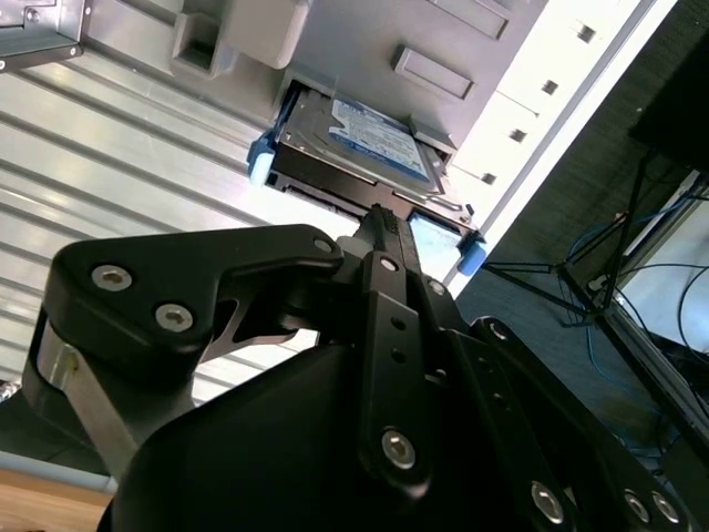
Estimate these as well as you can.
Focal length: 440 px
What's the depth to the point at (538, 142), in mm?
344
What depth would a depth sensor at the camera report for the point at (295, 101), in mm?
252
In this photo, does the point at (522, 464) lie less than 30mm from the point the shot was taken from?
No
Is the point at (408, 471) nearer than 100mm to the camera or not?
Yes
